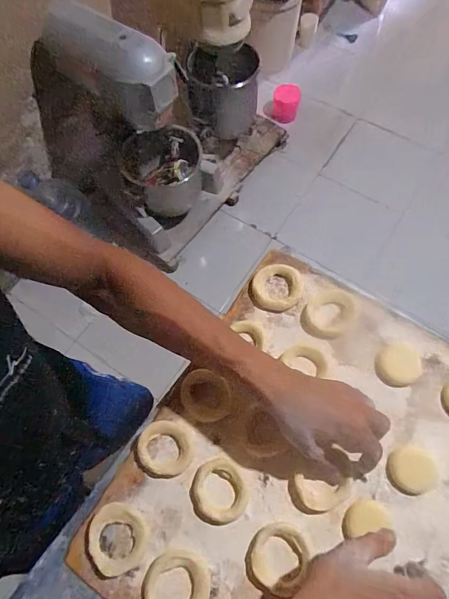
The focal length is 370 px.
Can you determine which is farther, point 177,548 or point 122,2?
point 122,2

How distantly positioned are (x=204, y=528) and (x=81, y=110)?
1.223m

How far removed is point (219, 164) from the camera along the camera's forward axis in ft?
5.053

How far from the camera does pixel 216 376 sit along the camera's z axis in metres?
0.429

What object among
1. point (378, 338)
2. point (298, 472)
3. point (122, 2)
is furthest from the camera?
point (122, 2)

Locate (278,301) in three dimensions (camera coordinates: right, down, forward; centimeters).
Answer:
(6.9, 0.3, 46.2)

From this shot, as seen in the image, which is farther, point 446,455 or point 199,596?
point 446,455

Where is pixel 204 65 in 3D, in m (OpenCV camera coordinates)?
(-0.066, -0.780, 1.222)

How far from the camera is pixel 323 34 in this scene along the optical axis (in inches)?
73.16

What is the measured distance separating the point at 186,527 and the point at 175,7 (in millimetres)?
1286

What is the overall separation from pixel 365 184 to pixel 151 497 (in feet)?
5.969

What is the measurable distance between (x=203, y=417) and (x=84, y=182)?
1142mm

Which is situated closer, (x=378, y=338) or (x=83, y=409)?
(x=378, y=338)

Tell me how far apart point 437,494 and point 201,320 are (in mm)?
305

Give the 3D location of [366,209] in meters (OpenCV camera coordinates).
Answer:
(0.663, -0.420, 1.704)

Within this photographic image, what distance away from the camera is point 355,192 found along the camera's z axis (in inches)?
69.26

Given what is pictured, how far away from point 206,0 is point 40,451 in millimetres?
1158

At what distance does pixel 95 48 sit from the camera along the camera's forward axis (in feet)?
3.053

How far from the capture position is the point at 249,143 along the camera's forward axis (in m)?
1.623

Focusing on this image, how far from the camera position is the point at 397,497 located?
0.382 m

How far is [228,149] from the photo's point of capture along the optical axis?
1.580 meters

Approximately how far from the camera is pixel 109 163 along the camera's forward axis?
4.128 ft

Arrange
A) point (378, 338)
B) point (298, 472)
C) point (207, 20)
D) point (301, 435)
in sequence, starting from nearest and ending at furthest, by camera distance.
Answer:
point (301, 435)
point (298, 472)
point (378, 338)
point (207, 20)
